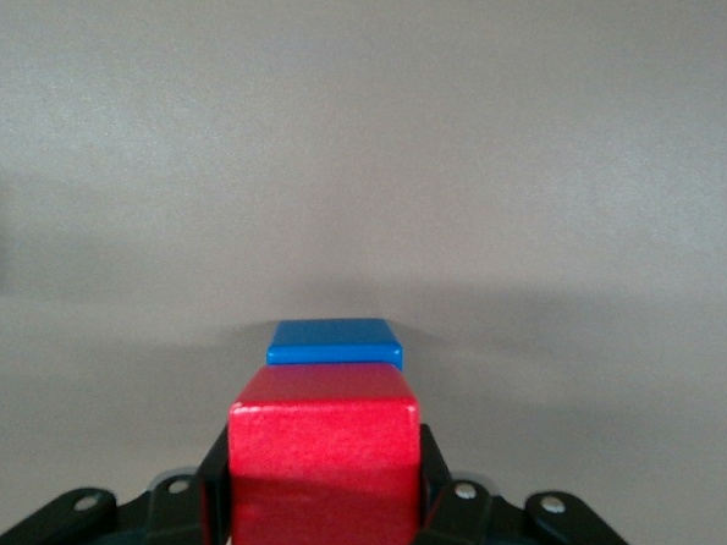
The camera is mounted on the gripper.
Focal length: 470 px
Prompt: Answer this for the image: the red block at [324, 468] closer to the camera than the blue block at [334, 341]?
Response: yes

Prompt: What's the 3D distance the blue block at [334, 341] to the red block at [324, 468] in cm?
Response: roughly 6.0cm

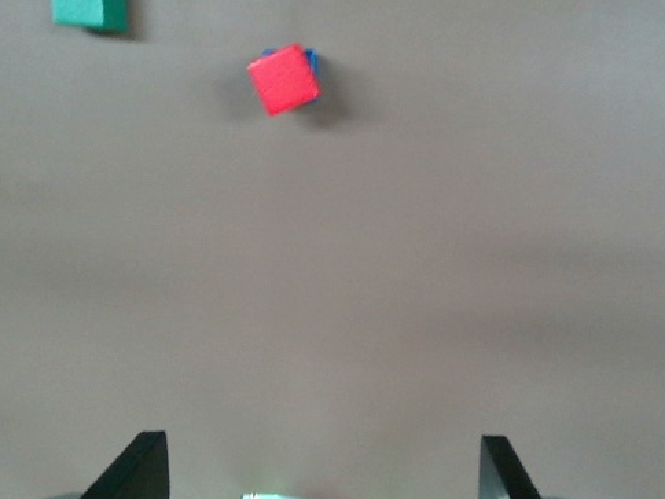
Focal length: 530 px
Prompt: Answer this for the image: the red block at [283, 80] closer to the camera than the spot at [421, 473]?
Response: yes

Prompt: What's the 3D distance the red block at [283, 80] to the spot at [74, 55] in cm?
Response: roughly 24.8cm

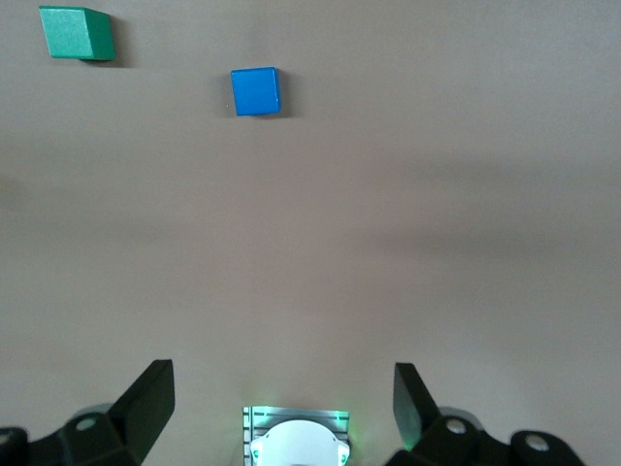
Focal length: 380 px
Prompt: Answer this for the image: the green cube at [78, 32] closer to the camera than the spot at [369, 404]?
Response: yes

Prompt: What's the 3D distance the spot at [351, 294] to the green cube at [78, 32] in cm?
Response: roughly 47.8cm

